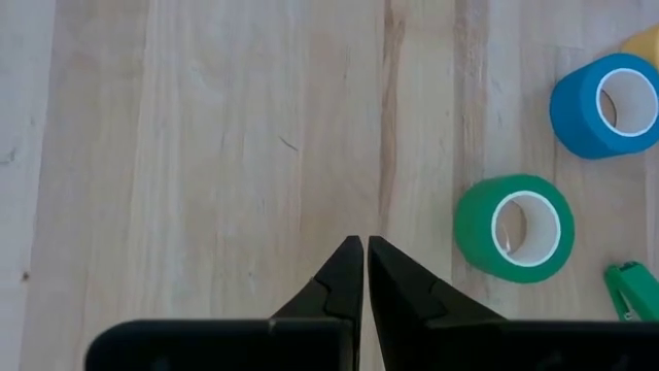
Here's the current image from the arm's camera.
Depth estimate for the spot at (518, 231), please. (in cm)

The camera is 21 centimeters from the spot at (518, 231).

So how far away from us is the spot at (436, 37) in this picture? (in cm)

21 centimeters, roughly.

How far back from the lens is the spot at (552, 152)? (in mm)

Depth: 219 millimeters.

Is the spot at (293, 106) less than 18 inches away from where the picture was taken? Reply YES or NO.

YES

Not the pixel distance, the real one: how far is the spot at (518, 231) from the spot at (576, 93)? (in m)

I get 0.09 meters.

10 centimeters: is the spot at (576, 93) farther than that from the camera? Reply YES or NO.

YES

